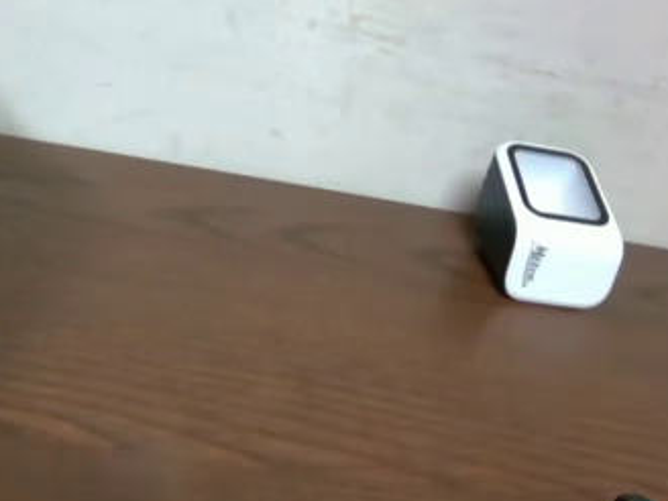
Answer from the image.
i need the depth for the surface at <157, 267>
Roughly 45.2 cm.
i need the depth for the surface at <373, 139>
Roughly 61.9 cm.
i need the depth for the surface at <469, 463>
Roughly 35.6 cm.
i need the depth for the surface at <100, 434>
Roughly 31.2 cm.
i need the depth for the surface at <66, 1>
Roughly 54.0 cm.
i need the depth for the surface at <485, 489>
Roughly 34.2 cm.
